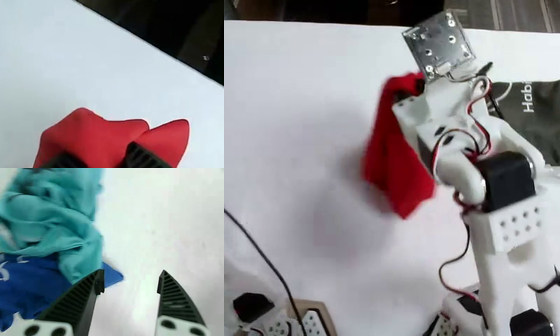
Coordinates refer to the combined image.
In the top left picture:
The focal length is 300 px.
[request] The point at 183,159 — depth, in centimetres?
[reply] Around 39.8 cm.
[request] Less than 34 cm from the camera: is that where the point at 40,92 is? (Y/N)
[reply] N
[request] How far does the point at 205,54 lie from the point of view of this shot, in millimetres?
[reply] The depth is 1368 mm.
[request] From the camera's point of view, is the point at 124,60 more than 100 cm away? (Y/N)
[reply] N
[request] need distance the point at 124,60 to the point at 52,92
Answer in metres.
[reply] About 0.130 m apart.
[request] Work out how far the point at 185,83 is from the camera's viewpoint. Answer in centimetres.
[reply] Around 48.0 cm.
